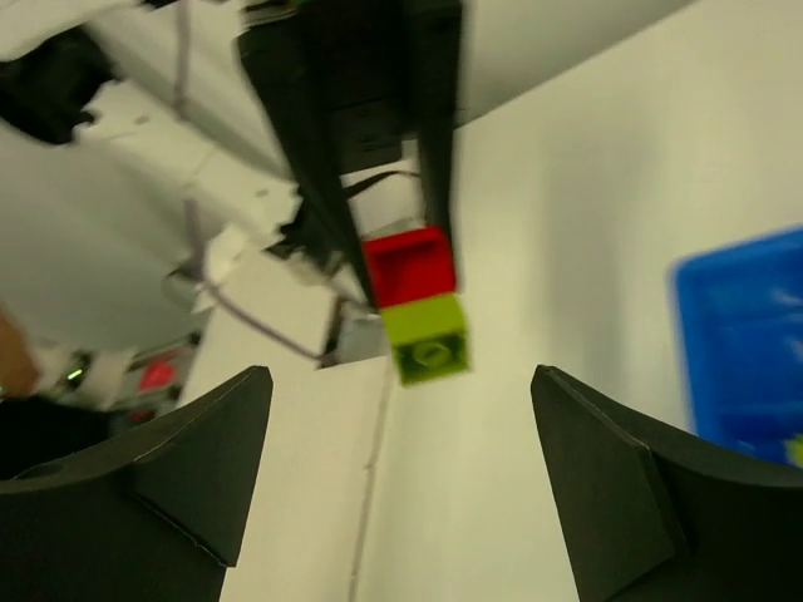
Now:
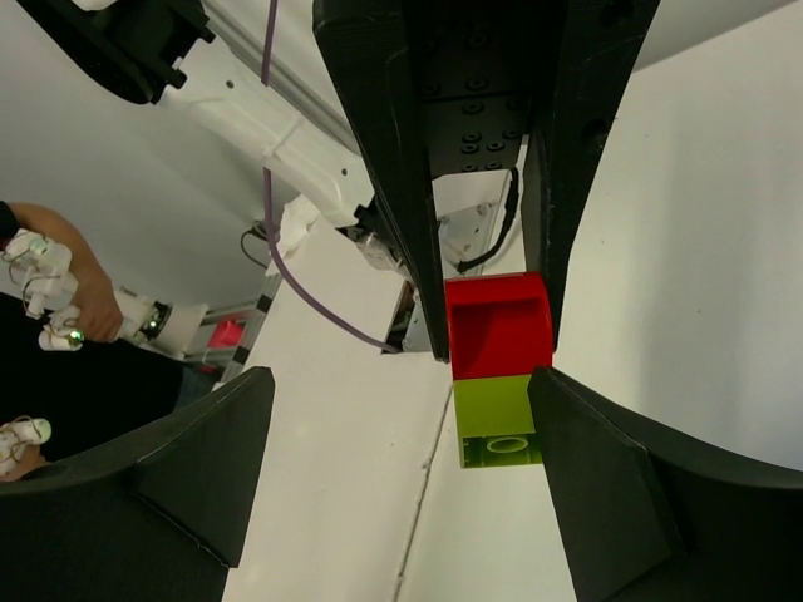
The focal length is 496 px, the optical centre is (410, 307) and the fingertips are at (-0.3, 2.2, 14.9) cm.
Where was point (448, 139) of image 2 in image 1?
[350, 140]
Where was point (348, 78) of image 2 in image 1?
[270, 93]
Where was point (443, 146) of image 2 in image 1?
[347, 146]
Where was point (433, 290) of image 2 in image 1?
[357, 250]
